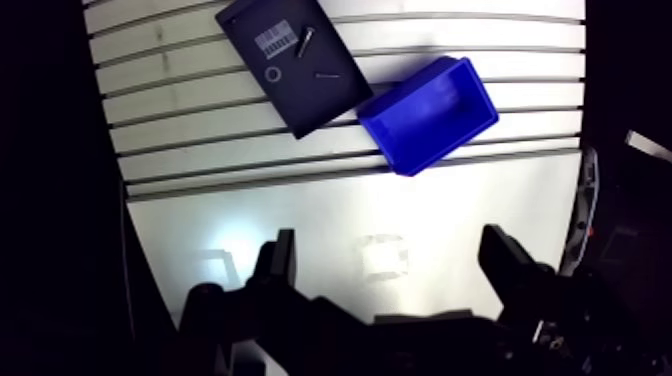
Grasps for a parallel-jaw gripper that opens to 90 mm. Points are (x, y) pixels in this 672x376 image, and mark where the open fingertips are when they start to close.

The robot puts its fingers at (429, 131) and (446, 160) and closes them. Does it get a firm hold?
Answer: Yes

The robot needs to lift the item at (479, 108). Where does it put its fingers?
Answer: [[407, 74], [425, 93]]

